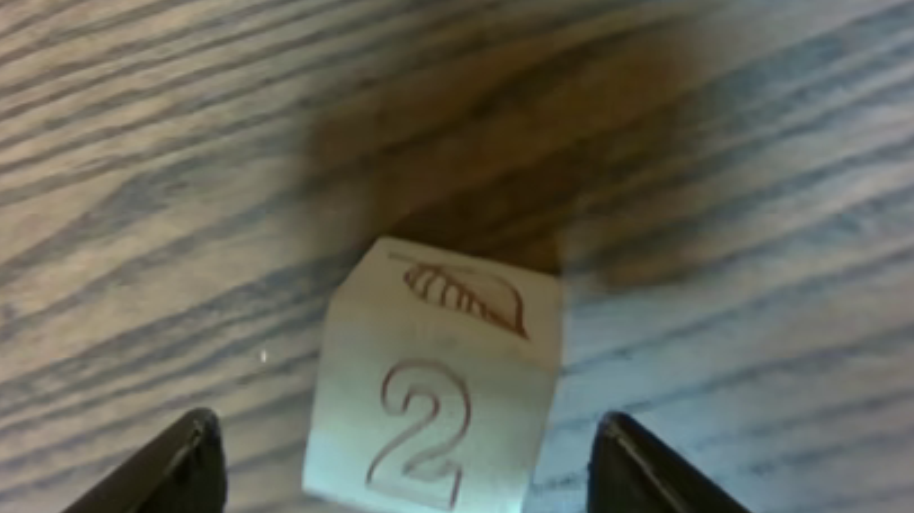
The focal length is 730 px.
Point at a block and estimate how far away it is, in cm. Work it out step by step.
Pixel: (442, 322)
Edge pixels: (320, 361), (545, 417)
Size in pixels = sqrt((545 - 320)**2 + (417 - 361)**2) = 232 px
True size ~ 2.9 cm
Depth = focal length * true size / size in pixels = 730 * 2.9 / 232 = 9.1 cm
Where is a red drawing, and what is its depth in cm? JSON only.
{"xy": [417, 475], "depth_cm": 9.5}
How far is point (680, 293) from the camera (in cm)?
11.4
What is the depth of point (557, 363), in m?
0.09
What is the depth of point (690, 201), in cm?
11.0
